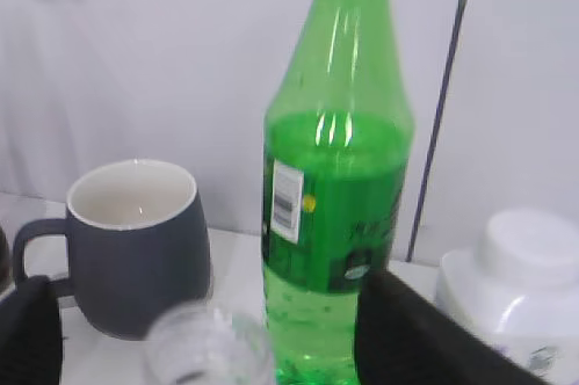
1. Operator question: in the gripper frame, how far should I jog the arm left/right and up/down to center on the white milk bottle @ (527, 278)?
Right by 12.7 centimeters, then down by 4.9 centimeters.
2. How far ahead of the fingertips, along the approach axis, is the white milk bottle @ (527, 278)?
9.0 centimeters.
